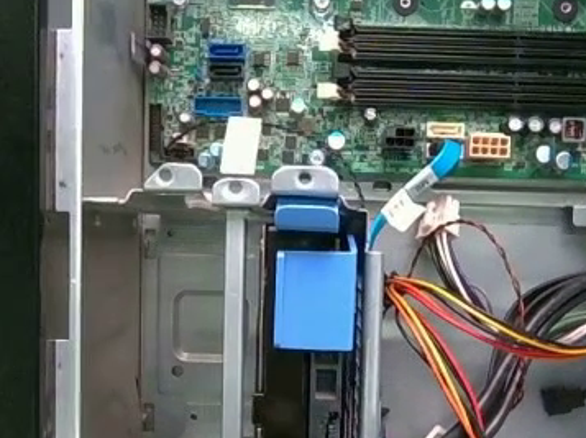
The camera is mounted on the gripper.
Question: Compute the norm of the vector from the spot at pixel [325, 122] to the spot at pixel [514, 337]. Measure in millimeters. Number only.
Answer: 130

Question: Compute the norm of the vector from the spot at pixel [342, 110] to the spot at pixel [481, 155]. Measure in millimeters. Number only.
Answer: 67

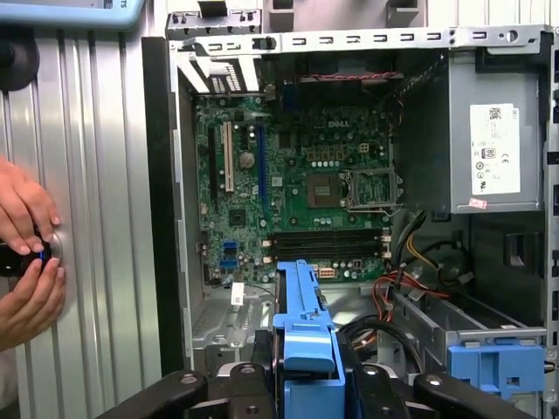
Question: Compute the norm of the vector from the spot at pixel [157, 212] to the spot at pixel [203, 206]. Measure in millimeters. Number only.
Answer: 151

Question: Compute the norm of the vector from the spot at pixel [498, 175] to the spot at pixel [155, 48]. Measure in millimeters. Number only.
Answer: 309

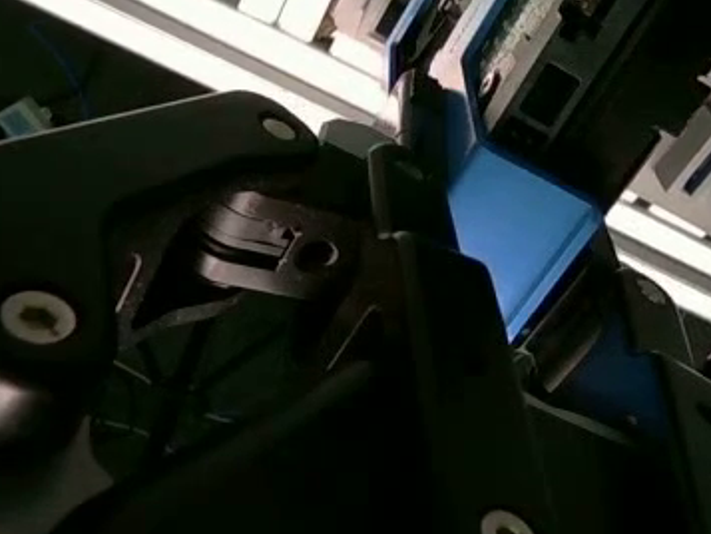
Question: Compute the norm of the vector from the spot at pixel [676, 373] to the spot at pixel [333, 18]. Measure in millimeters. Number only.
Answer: 244

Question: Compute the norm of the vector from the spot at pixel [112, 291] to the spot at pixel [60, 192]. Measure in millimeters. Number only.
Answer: 14

